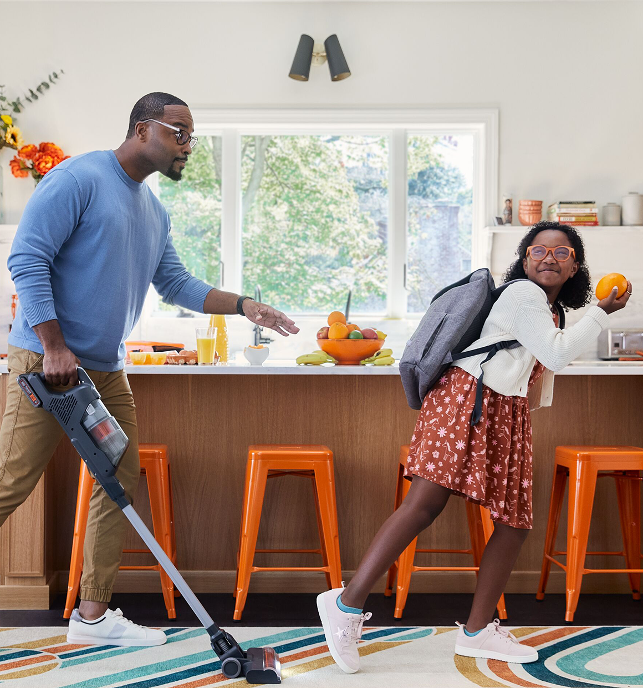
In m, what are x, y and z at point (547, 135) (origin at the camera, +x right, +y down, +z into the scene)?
(1.39, -1.28, 4.17)

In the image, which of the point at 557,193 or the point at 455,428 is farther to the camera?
the point at 557,193

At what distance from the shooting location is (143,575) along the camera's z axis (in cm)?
256

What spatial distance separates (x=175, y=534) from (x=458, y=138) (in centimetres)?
309

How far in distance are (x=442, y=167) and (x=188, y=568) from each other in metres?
3.04

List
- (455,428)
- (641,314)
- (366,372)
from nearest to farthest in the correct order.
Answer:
(455,428)
(366,372)
(641,314)

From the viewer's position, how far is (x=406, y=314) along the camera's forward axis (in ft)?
14.6

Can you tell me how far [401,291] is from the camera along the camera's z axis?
4.43 m

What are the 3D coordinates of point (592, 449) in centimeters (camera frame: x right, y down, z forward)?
(94, 37, 235)

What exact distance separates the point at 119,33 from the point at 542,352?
3.55 metres

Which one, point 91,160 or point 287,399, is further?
point 287,399

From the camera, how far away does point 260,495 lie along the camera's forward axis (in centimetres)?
221

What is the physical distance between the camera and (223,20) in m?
4.13

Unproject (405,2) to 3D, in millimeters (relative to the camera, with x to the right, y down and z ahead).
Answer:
(508, -2064, 4113)

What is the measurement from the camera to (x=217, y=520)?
2.57 meters

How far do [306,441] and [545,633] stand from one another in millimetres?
1032

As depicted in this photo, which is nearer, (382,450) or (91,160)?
(91,160)

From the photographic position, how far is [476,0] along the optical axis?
4117mm

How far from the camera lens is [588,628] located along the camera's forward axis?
2.23 metres

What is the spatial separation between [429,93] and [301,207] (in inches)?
41.8

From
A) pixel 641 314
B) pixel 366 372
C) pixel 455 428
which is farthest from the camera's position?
pixel 641 314

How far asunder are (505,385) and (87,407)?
1097mm

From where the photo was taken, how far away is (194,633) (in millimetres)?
2131
